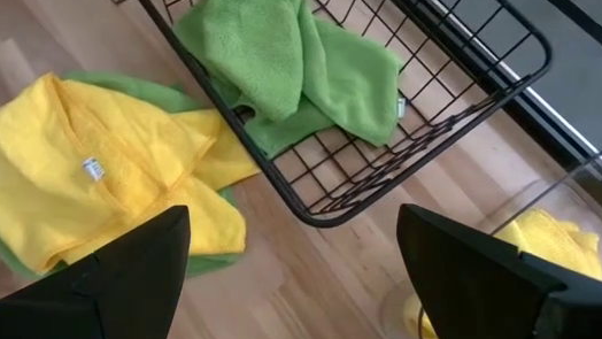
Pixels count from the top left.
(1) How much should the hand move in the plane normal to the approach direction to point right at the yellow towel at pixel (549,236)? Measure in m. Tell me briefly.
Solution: Move 0.195m right and 0.089m down.
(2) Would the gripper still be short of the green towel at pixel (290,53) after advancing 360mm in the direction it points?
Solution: no
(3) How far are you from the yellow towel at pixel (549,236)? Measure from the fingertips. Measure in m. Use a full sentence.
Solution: The gap between the jaw tips and the yellow towel at pixel (549,236) is about 0.251m.
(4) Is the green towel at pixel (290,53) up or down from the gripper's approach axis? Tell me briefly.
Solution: You'd move up.
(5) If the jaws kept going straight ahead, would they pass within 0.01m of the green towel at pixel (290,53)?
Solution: no
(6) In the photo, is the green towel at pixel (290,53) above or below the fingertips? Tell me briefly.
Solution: The green towel at pixel (290,53) appears above the fingertips in the photo.
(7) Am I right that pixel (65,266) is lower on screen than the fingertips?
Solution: Yes.
